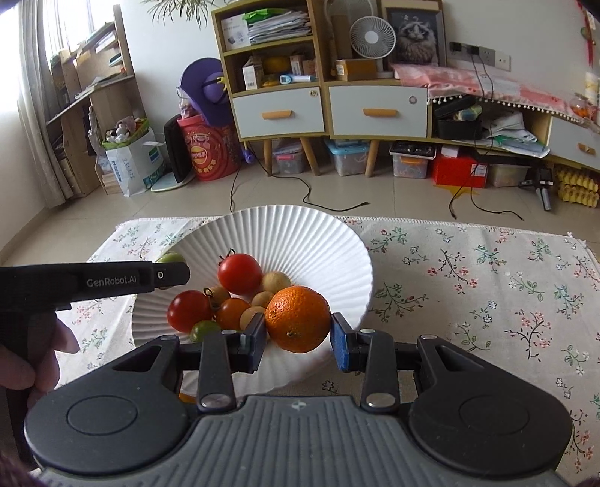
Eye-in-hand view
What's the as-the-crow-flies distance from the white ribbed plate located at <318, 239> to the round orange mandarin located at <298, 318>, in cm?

Roughly 14.4 centimetres.

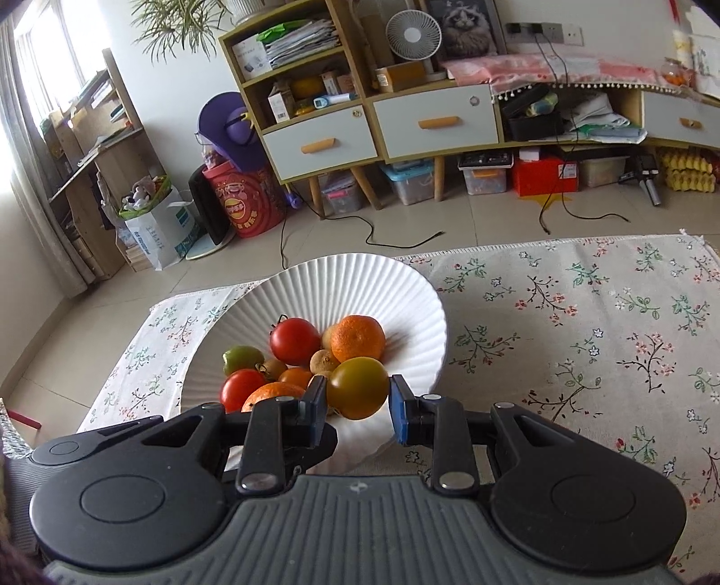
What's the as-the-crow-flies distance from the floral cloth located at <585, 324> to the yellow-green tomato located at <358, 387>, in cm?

Roughly 20.0 centimetres.

